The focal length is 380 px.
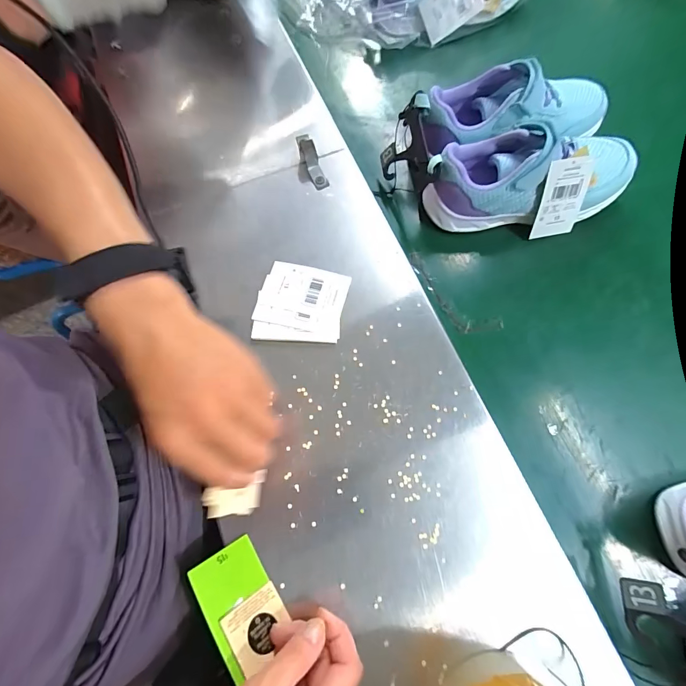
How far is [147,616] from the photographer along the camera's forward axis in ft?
0.909

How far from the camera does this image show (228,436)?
0.724 feet

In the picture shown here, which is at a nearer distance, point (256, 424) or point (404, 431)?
point (256, 424)

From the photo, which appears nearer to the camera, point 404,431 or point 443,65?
point 404,431

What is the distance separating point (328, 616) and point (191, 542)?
12.3cm

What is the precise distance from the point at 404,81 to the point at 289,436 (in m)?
0.468

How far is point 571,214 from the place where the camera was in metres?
0.386

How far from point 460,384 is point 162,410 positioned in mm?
234

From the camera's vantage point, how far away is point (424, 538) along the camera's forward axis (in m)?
0.288

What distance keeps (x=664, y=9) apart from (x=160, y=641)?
3.287 ft

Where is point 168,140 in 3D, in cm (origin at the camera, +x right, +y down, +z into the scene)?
(-30.7, -35.7, 66.2)

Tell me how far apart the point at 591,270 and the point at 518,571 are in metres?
0.290

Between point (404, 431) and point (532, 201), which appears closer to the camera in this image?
point (404, 431)

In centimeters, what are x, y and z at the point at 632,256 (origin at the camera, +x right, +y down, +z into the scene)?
(30.0, -9.0, 38.8)

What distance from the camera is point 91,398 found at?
0.259 meters

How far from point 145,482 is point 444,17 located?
0.621 meters

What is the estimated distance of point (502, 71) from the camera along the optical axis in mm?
376

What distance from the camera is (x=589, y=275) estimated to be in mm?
379

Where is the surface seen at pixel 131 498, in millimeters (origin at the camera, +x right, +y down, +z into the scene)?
(-152, 112, 269)

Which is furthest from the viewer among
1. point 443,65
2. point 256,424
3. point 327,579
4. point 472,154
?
point 443,65

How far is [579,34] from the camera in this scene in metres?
0.526

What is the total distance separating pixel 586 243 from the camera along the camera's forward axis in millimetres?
391

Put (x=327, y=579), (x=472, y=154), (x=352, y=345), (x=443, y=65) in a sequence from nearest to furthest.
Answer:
1. (x=327, y=579)
2. (x=352, y=345)
3. (x=472, y=154)
4. (x=443, y=65)
